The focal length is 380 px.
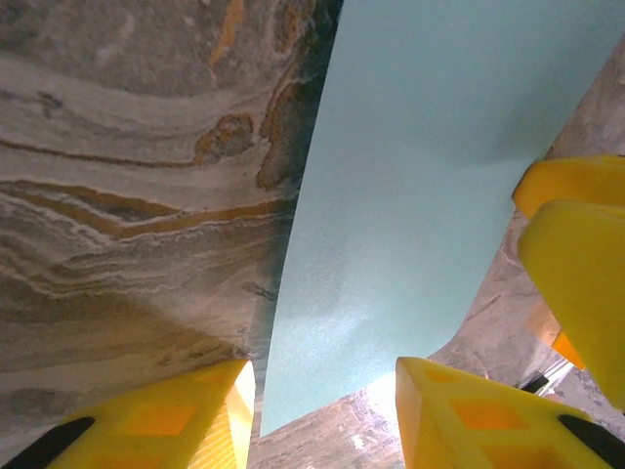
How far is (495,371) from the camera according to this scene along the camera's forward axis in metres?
0.283

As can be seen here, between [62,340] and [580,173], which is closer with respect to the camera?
[62,340]

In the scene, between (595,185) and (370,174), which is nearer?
(370,174)

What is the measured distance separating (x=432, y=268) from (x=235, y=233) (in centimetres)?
7.4

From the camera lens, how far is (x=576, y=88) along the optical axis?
0.365 feet

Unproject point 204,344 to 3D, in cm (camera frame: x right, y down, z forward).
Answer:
(-2.4, 2.3, 8.1)

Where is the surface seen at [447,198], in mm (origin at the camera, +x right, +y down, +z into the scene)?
(35, -10, 103)

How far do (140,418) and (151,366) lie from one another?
0.012 meters

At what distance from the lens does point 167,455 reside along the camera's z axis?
5.5cm

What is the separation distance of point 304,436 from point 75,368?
0.321 feet

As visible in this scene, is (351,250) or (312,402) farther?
(312,402)

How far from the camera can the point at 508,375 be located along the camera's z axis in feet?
1.070

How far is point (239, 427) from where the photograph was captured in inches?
3.11

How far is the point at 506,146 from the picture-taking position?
10.6 cm

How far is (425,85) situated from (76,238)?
0.066 metres

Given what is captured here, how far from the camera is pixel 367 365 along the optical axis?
5.31 inches

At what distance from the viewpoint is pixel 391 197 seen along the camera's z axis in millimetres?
88

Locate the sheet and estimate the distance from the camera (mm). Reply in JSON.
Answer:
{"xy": [410, 195], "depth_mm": 92}
